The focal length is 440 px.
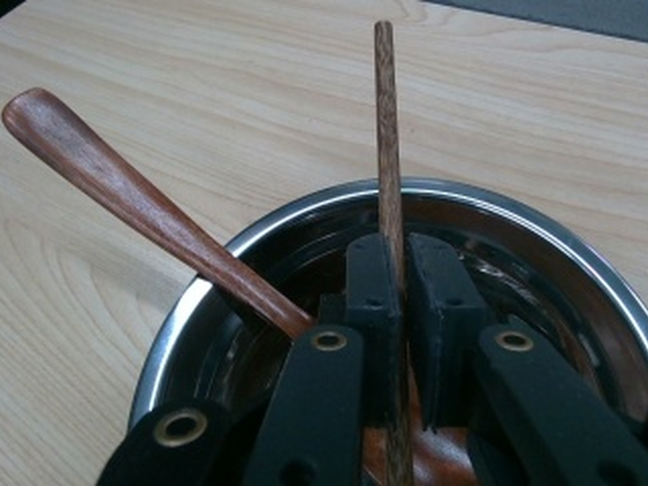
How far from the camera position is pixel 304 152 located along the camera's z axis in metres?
0.223

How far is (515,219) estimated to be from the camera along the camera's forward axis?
0.125 metres

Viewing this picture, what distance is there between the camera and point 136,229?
0.132 meters

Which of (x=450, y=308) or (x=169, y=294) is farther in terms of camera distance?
(x=169, y=294)

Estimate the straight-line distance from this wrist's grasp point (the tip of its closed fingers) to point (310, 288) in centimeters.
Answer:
4.3

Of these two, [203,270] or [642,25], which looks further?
[642,25]

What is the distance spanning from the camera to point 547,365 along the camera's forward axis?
6.2 centimetres

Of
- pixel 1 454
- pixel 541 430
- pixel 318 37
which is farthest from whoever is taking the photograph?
pixel 318 37

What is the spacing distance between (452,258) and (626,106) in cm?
18.0

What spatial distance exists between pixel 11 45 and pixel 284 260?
30.5cm

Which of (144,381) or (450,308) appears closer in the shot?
(450,308)

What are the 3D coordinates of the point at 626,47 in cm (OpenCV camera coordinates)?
(16.3, -10.6, 22.3)

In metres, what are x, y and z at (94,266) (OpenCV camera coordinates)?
(-0.104, 0.011, 0.208)

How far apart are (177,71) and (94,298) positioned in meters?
0.150

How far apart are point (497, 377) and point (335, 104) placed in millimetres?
200

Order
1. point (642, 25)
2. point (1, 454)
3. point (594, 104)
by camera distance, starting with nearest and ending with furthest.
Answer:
point (1, 454), point (594, 104), point (642, 25)

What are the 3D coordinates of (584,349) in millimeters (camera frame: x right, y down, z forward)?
(72, 29, 115)

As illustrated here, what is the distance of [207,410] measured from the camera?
6.0 cm

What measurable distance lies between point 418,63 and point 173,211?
173 millimetres

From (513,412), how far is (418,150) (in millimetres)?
169

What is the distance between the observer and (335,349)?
0.225ft

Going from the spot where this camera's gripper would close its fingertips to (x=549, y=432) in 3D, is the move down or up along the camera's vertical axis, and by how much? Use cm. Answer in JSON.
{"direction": "down", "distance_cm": 1.6}

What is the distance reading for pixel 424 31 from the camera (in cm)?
25.7

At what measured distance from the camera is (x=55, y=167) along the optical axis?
0.428 feet

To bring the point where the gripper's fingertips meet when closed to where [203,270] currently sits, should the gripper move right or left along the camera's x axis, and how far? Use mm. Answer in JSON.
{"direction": "left", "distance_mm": 52}

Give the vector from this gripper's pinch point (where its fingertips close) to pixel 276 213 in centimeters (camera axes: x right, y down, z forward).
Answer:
(-3.3, -1.6, 3.0)

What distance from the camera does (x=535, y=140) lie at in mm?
202
